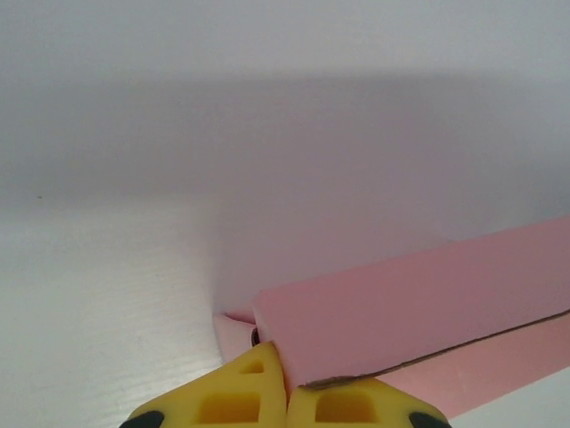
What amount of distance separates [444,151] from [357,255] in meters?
0.084

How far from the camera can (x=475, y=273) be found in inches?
4.03

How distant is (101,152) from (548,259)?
0.174 m

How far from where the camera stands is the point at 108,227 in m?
0.176

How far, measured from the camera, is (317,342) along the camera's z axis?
0.080 m

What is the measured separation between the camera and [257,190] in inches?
7.82

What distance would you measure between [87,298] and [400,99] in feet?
0.630

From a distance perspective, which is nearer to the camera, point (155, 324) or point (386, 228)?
point (155, 324)

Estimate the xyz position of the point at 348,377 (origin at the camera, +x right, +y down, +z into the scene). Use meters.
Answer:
(0.012, 0.031, 0.073)

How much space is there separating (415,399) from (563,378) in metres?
0.274

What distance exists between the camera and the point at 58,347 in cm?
17.0

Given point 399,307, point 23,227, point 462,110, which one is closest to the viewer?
point 399,307

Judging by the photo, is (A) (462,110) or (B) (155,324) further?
(A) (462,110)

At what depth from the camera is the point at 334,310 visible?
88mm

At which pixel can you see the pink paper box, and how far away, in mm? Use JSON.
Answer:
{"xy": [439, 306], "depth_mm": 90}

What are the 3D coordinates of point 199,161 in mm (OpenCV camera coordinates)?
(-41, -25, 189)

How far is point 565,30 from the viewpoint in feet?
0.881

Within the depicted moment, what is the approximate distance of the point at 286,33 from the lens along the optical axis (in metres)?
0.202
